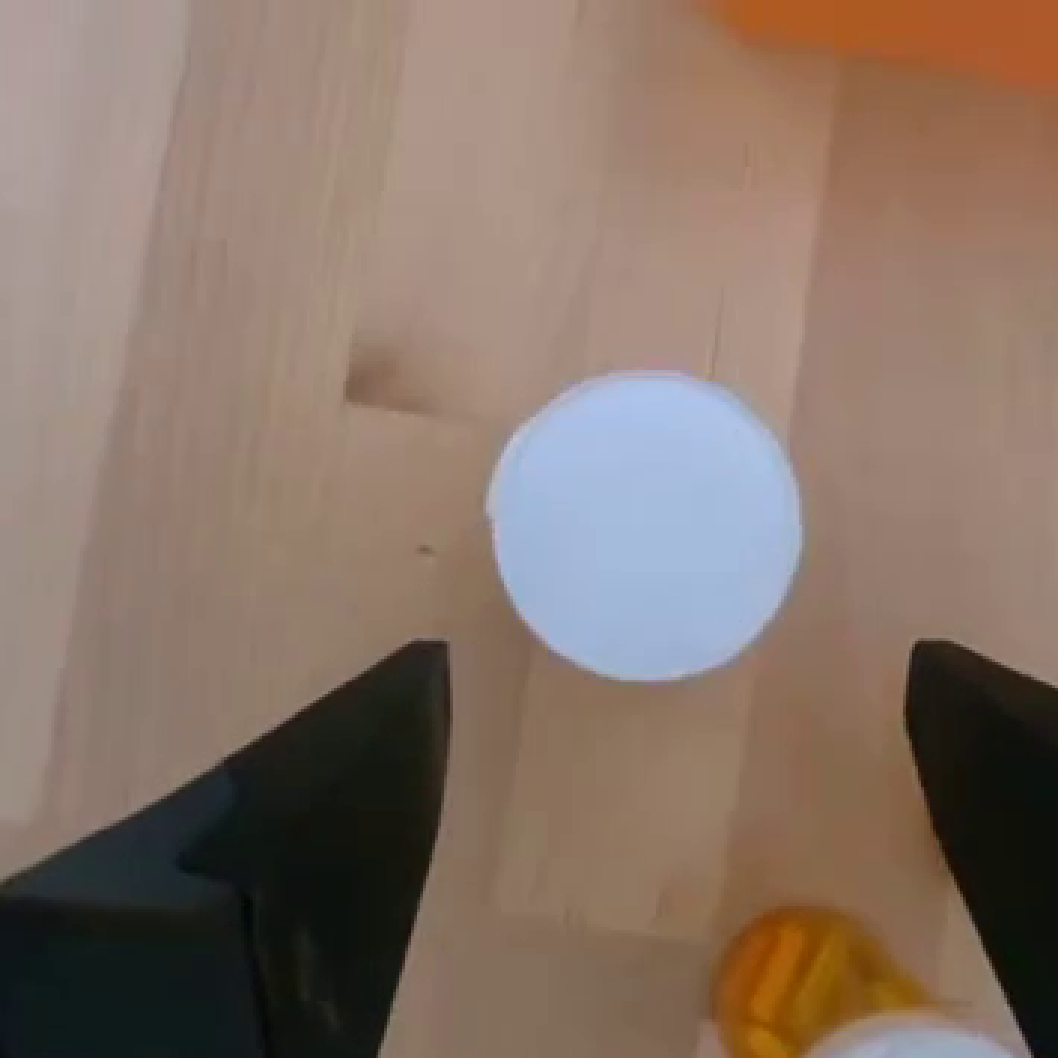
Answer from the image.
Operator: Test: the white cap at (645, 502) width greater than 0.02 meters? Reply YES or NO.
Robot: YES.
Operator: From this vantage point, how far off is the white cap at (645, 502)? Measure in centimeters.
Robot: 12.7 centimeters.
